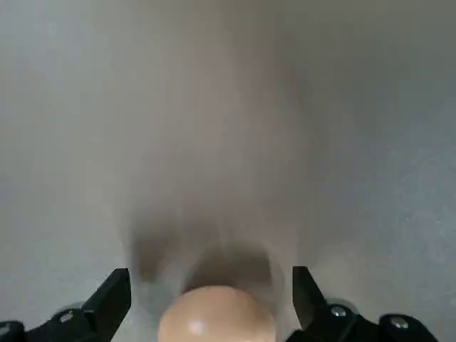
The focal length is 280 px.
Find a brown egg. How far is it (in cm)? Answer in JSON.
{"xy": [211, 313], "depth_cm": 12.9}
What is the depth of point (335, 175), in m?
0.161
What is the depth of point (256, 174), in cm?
16.1
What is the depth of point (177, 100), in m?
0.162
